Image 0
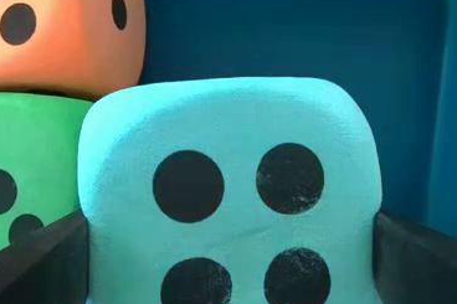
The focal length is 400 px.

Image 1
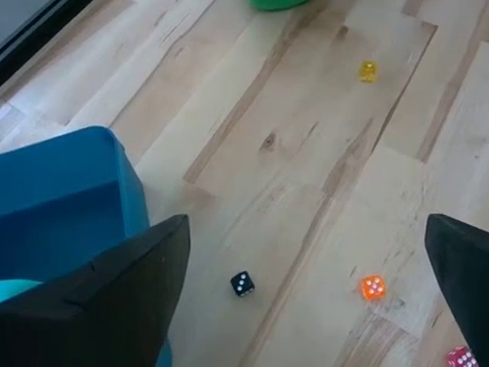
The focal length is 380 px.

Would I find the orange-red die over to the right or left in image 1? right
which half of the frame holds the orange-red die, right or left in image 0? left
